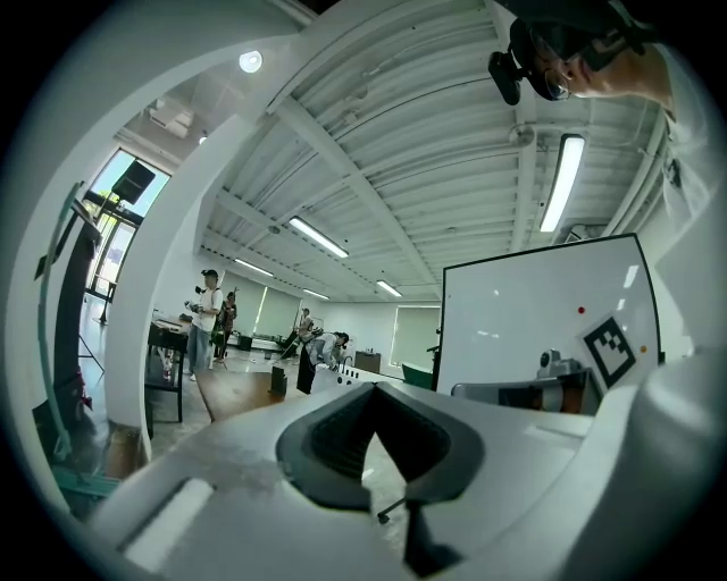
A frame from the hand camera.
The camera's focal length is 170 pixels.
quick check: the spot at (x=484, y=294) or the spot at (x=471, y=237) closer to cam?
the spot at (x=484, y=294)
From the viewpoint of this shot, is the spot at (x=289, y=190) under 5.1 feet away? Return a boolean.
false
distance camera the spot at (x=456, y=369)
I need it in feet.
2.9 feet
the depth at the spot at (x=411, y=217) (feet)?
7.3 feet
